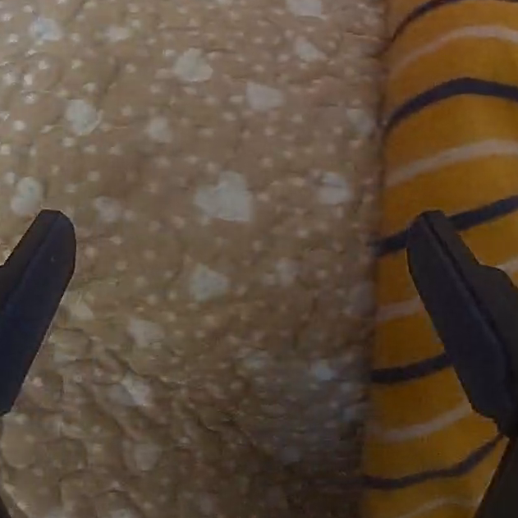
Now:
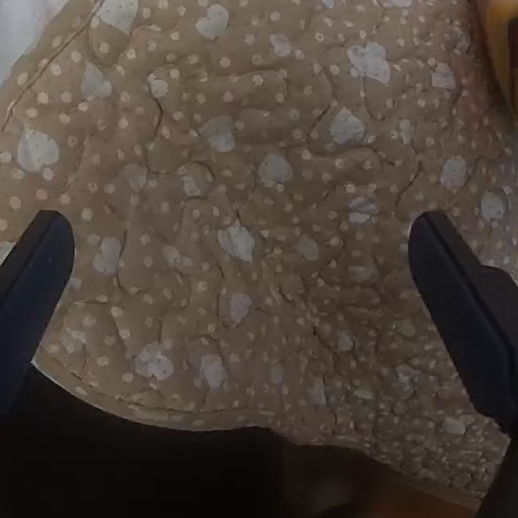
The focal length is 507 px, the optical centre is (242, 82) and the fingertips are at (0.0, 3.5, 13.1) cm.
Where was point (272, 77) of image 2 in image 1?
[107, 245]
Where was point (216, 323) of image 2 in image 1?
[122, 478]
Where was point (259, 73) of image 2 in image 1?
[90, 244]
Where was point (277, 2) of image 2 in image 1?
[94, 158]
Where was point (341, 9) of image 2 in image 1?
[183, 140]
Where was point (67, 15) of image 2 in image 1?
out of view
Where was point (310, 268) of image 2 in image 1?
[224, 402]
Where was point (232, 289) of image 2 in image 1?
[135, 441]
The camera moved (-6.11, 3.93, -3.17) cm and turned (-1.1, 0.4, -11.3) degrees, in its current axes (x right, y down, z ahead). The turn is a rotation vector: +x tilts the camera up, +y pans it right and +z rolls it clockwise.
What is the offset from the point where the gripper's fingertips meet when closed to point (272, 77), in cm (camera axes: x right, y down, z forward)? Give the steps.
Same point in image 1: (107, 245)
Lens distortion: large, but it has little effect on this depth
With the camera's turn undone = (107, 245) rotated by (1.1, -0.4, 11.3) degrees = (76, 205)
Parallax in x = 76 − 272 = -196 px
Pixels from centre = 76 − 242 = -166 px
Depth = (focal length × move right − pixels from centre × move ahead) / parallax = (507 × (-6.11) − (-166) × (-3.17)) / (-196) = (-3097.77 − 526.22) / (-196) = -3623.99 / (-196) = 18.5 cm
Right of the camera = (x − centre x) × depth / focal length = (272 − 242) × 18.5 / 507 = 1.1 cm
Down from the camera = (y − centre y) × depth / focal length = (77 − 82) × 18.5 / 507 = -0.2 cm
From the fingertips = (right, down, depth) − fingertips = (1.1, -0.2, 18.5) − (0.0, 3.5, 13.1) = (1.1, -3.7, 5.4) cm
Between the fingers? no
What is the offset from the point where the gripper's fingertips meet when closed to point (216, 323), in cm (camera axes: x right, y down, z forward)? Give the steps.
Same point in image 1: (122, 478)
Lens distortion: too large to triangulate
Depth ≈ 16.8 cm
Right of the camera ≈ -1.0 cm
Down from the camera ≈ 8.7 cm
From the fingertips = (right, down, depth) − fingertips = (-1.0, 8.7, 16.8) − (0.0, 3.5, 13.1) = (-1.0, 5.2, 3.7) cm
Between the fingers? no
